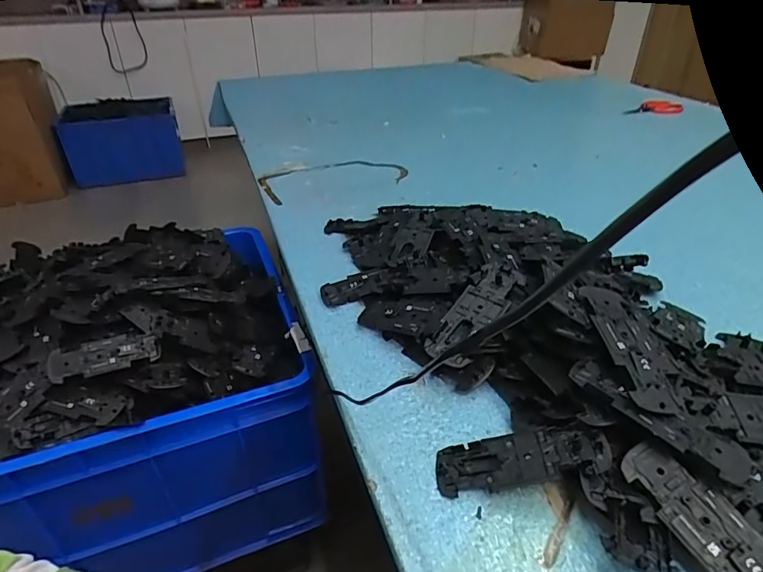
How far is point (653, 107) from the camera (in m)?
1.218
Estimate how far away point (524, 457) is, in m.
0.356
